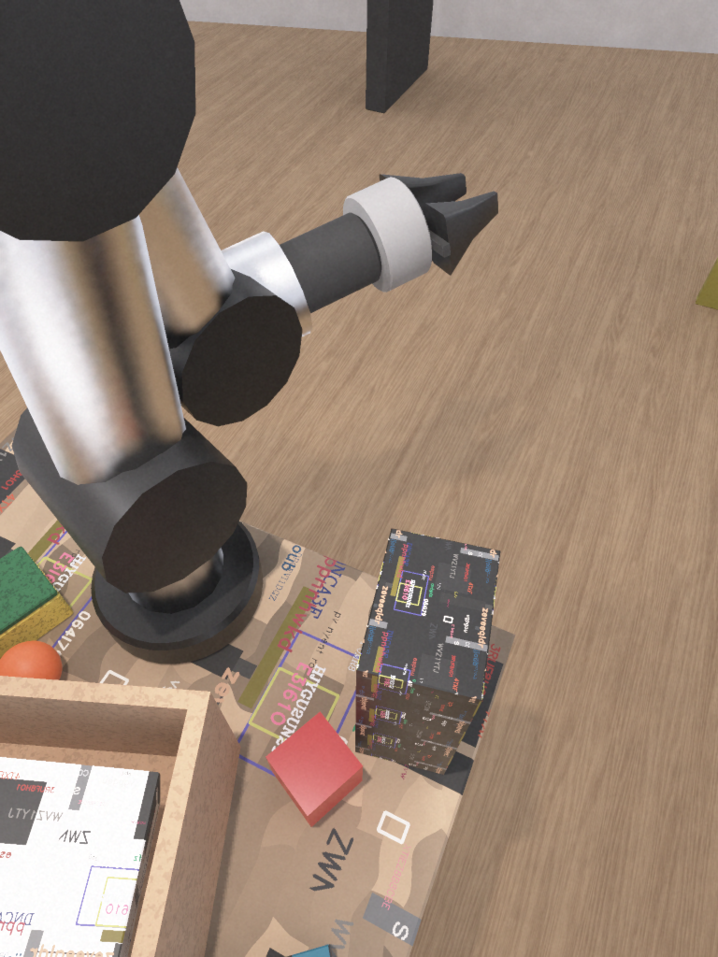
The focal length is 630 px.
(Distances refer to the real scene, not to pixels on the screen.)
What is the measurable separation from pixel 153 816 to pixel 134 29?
35.2 cm

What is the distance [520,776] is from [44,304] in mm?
997

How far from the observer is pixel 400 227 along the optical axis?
434mm

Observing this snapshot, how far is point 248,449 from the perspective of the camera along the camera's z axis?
4.575ft

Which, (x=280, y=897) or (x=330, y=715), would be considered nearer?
(x=280, y=897)

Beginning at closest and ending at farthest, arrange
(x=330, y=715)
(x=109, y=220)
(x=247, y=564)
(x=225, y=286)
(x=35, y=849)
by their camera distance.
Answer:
(x=109, y=220)
(x=35, y=849)
(x=225, y=286)
(x=330, y=715)
(x=247, y=564)

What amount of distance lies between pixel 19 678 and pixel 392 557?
222 mm

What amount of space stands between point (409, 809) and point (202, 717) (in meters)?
0.172

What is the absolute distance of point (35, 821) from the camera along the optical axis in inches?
12.00

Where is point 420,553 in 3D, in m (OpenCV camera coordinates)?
(0.034, 0.042, 0.356)

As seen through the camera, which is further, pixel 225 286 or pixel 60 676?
pixel 60 676

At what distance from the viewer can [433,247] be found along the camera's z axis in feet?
1.474

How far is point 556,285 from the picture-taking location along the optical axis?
1.754m

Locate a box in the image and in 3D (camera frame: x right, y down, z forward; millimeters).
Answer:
(424, 649), at (34, 88, 323)

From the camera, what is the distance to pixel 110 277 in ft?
0.864

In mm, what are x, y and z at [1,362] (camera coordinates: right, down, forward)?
(-878, -286, 1554)

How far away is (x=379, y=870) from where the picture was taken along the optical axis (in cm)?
40.6

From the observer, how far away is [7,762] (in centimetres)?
31.8
